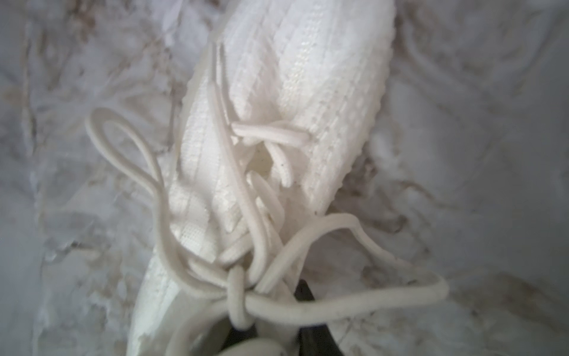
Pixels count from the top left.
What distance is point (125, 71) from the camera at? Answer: around 12.0 cm
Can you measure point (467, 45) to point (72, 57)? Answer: around 22.8 cm
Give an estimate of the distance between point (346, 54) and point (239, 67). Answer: around 4.2 cm
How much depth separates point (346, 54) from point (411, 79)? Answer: around 3.4 cm
